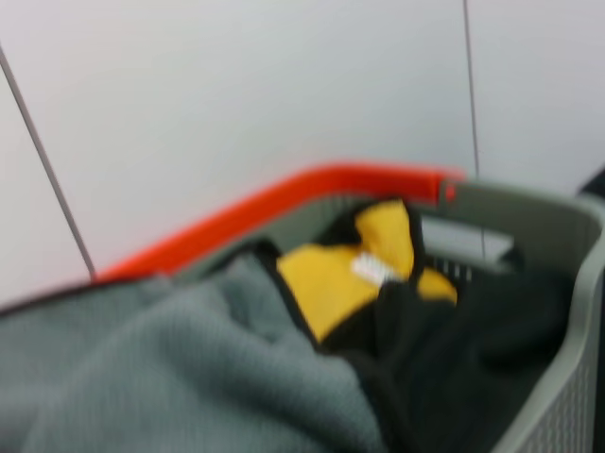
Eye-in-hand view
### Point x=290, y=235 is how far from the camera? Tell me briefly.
0.437 m.

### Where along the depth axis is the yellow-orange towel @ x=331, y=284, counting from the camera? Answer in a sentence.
The depth is 0.333 m.

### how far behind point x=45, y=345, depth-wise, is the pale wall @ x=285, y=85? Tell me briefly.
Approximately 0.110 m.

